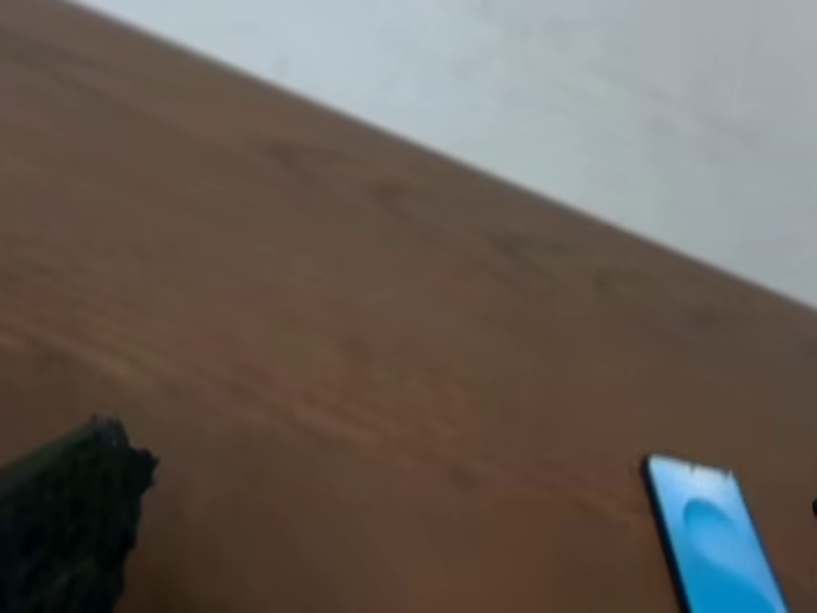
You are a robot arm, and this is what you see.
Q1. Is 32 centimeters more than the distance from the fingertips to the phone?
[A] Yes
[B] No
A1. [B] No

